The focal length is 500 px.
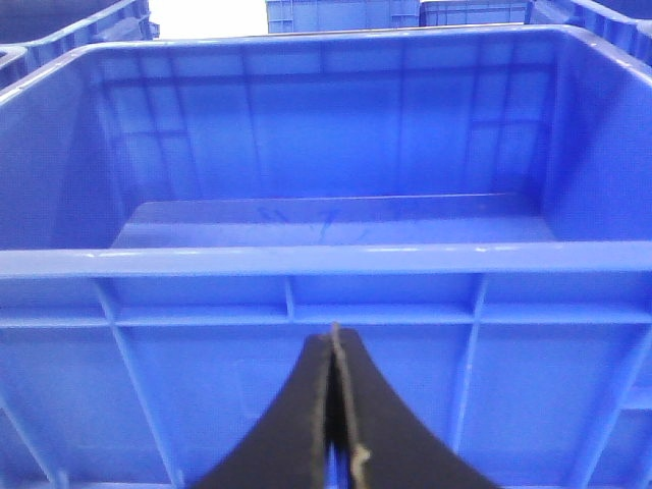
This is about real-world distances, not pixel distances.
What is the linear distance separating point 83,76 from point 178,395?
319mm

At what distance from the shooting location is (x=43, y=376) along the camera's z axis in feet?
0.71

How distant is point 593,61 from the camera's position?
37.0 centimetres

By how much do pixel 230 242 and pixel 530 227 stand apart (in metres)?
0.27

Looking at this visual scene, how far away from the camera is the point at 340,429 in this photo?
0.09 m

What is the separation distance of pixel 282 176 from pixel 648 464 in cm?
36.9

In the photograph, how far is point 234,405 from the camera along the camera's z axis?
9.01 inches

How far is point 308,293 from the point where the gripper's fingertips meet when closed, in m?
0.07

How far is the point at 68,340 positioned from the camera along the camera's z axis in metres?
0.20

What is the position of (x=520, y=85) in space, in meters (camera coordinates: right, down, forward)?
(0.174, -0.130, 0.445)

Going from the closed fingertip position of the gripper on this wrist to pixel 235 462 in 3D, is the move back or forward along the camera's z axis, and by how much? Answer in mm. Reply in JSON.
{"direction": "back", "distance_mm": 49}

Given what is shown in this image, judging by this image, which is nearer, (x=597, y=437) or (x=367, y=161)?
(x=597, y=437)

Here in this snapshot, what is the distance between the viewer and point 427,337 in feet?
0.65

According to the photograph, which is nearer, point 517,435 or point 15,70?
point 517,435

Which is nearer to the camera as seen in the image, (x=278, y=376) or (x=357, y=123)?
(x=278, y=376)

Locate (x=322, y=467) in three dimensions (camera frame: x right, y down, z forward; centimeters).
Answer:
(0.0, 3.1, 6.6)

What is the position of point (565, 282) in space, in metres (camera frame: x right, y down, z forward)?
(0.085, 0.017, 0.176)

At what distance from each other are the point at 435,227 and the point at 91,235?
306mm

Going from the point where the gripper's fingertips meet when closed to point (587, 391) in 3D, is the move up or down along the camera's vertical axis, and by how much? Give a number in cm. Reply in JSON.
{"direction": "down", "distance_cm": 3.5}

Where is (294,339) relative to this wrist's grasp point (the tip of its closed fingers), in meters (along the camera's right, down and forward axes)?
(-0.014, 0.011, 0.085)

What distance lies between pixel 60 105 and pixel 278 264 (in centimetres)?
31.0

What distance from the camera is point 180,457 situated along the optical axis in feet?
0.83

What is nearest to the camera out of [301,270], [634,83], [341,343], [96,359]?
[341,343]

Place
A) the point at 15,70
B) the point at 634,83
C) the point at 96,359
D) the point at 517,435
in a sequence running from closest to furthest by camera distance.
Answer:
the point at 96,359 → the point at 517,435 → the point at 634,83 → the point at 15,70

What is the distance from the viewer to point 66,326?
0.20 m

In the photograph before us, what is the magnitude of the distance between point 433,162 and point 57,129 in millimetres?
327

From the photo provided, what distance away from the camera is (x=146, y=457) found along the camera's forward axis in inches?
9.91
